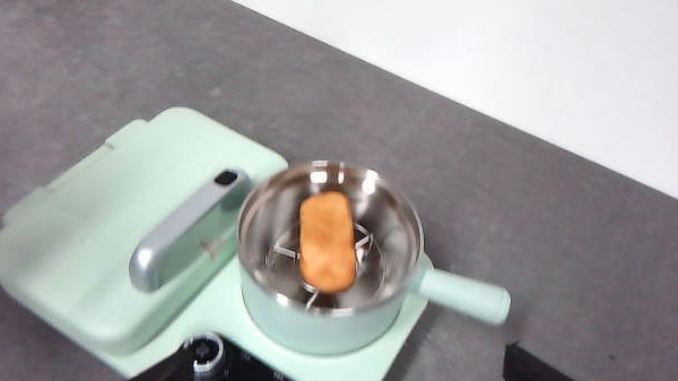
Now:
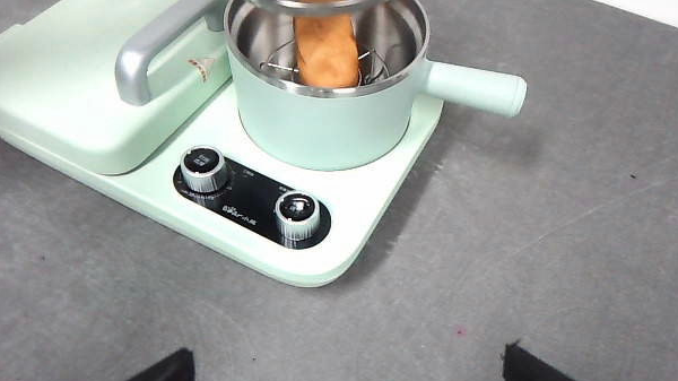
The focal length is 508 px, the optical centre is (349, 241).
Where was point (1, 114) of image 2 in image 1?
[18, 288]
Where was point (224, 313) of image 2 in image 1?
out of view
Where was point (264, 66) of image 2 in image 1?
[270, 253]
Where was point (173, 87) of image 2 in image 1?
[183, 270]
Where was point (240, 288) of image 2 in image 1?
out of view
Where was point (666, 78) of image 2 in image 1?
[649, 248]
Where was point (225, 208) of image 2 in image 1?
out of view
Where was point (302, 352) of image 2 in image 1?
out of view
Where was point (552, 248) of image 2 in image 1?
out of view
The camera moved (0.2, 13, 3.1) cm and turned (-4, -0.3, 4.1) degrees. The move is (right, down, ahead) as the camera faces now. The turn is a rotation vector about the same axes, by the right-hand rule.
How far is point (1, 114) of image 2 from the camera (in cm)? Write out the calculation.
Same point in image 1: (18, 288)
Lens distortion: small
With the camera's turn undone = (18, 288) rotated by (4, 0.3, -4.1) degrees = (27, 276)
Disparity in y = 276 - 114 = 162 px
Pixels from centre = 276 - 241 = 35 px
Depth = (focal length * move down - pixels from centre * move ahead) / disparity = (508 * 13 - 35 * 3.1) / 162 = (6604 - 108.5) / 162 = 6495.5 / 162 = 40.1 cm
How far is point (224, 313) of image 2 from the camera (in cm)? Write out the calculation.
Same point in image 1: out of view, so can't triangulate
Depth by eye ≈ 41.0 cm
